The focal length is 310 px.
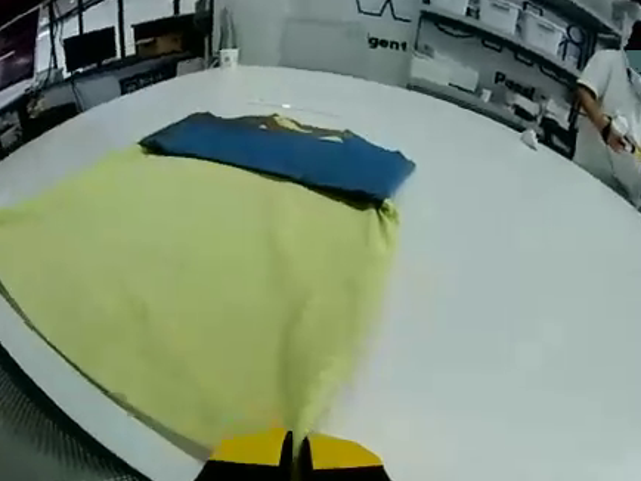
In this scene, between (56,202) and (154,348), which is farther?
(56,202)

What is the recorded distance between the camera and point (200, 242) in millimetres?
231

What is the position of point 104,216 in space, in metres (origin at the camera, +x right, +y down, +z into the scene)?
(-0.205, -0.031, 0.246)

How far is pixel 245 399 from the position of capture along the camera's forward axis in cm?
13.7

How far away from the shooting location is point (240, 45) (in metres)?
2.26

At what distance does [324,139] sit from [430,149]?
0.19 metres

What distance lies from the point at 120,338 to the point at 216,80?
2.888ft

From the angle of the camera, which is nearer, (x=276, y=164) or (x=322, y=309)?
(x=322, y=309)

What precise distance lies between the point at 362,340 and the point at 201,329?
3.88 inches

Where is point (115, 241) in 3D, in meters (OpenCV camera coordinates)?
(-0.171, -0.005, 0.221)

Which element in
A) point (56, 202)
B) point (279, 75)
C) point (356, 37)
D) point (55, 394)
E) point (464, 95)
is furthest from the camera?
point (464, 95)

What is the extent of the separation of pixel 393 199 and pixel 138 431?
0.30m

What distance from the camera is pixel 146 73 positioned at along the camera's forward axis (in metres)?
1.85

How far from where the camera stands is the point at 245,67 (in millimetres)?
1086

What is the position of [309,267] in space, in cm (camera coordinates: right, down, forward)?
(-0.8, 2.0, 22.2)

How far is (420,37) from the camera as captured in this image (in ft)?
6.91

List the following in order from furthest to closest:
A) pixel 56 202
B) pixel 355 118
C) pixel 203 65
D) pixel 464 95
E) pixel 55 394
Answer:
pixel 203 65 > pixel 464 95 > pixel 355 118 > pixel 56 202 > pixel 55 394

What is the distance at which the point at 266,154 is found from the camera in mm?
357

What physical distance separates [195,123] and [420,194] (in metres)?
0.34

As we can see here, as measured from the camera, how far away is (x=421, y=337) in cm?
19.0

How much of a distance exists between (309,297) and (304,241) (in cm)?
6.0

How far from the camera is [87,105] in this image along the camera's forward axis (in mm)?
1800

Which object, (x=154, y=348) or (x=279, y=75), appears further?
(x=279, y=75)
